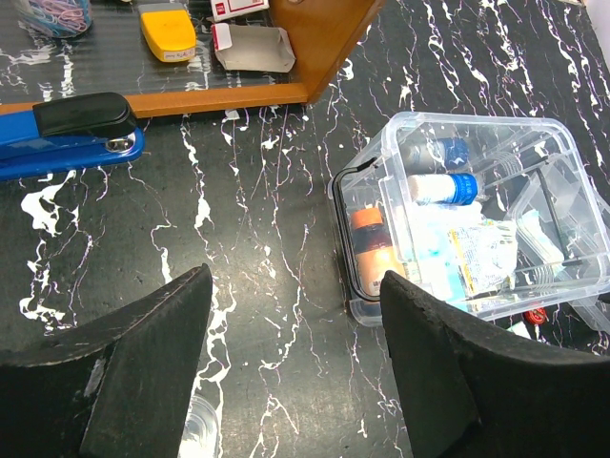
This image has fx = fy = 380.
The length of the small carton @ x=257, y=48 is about seventy-nine millimetres.
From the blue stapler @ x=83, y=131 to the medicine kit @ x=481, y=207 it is four hundred sixteen millimetres.
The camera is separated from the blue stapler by two hundred seventy-two millimetres.
